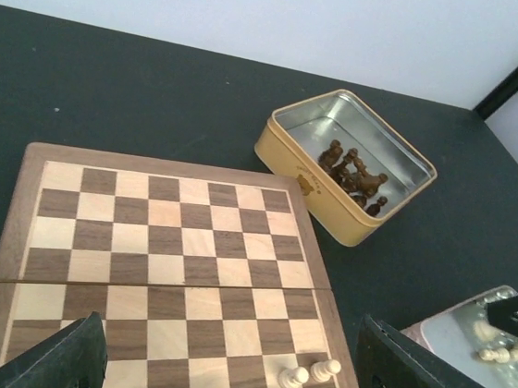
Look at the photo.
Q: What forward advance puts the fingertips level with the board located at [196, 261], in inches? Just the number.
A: 7.9
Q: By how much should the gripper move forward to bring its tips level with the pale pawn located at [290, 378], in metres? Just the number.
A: 0.122
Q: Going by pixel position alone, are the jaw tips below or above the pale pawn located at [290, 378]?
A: above
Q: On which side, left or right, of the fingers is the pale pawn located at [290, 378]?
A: right
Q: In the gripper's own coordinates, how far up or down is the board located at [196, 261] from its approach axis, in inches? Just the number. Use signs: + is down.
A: 4.2
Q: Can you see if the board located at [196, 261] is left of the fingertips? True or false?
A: true
